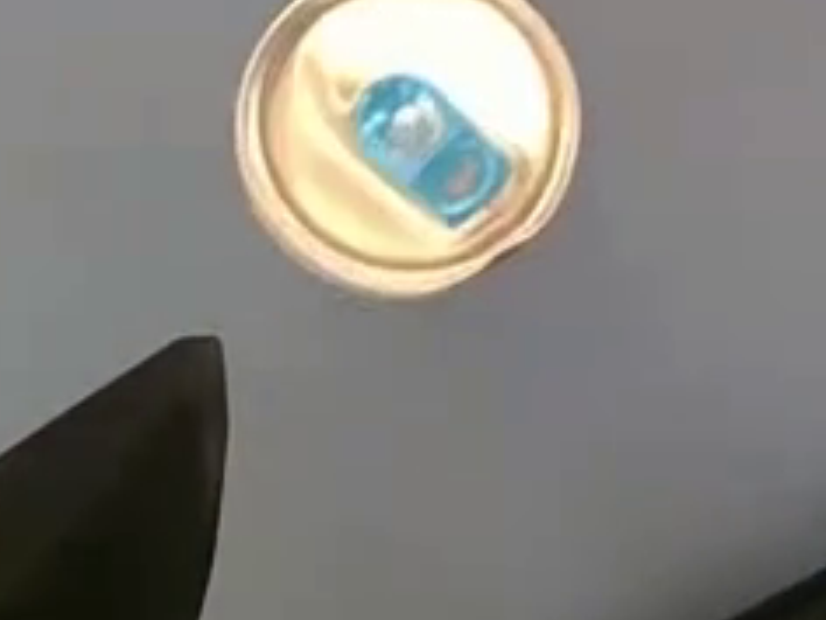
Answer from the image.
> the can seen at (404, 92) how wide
5.1 centimeters
